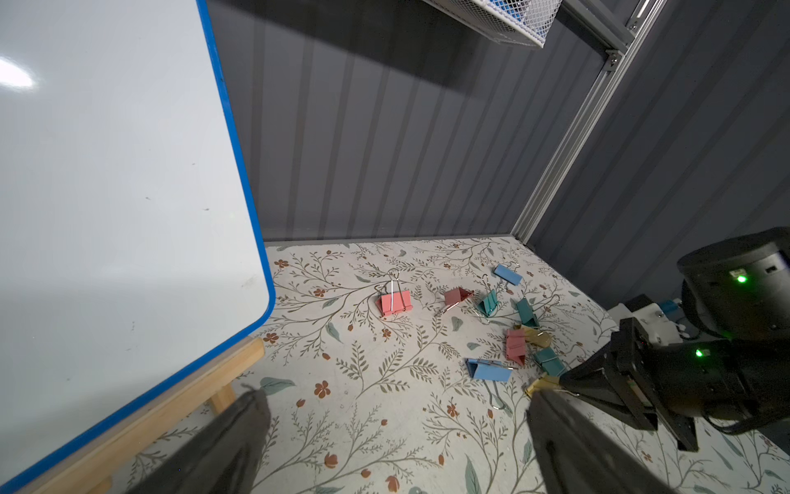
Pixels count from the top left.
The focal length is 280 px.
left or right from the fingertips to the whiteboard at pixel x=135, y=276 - Left.
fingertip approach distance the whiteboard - 6.6 centimetres.
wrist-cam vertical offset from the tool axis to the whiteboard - 0.6 centimetres up.
